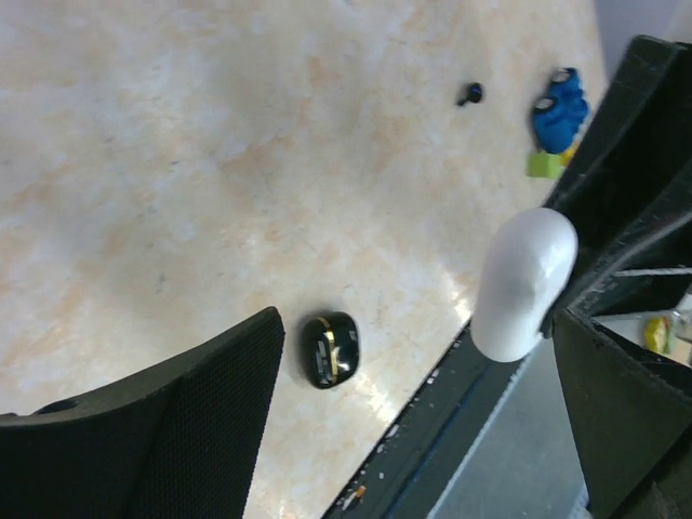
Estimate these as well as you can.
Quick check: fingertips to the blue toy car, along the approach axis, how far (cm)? To be level with the blue toy car, the gripper must still advance 36.7 centimetres.
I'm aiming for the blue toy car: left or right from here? In the photo, the blue toy car is found to the right of the gripper.
